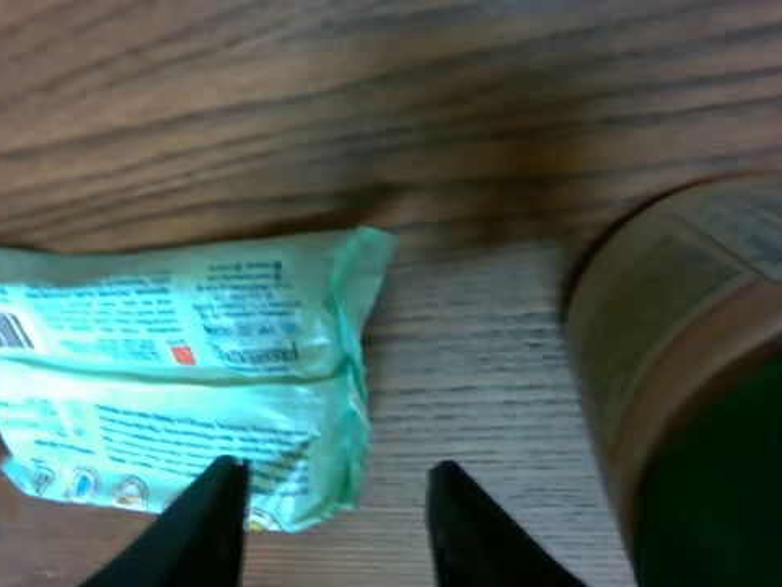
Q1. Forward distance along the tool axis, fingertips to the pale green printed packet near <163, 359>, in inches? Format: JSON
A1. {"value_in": 1.3}

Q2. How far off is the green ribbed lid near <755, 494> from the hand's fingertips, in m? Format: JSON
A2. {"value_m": 0.060}

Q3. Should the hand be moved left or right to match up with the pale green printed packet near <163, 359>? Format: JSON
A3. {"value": "left"}

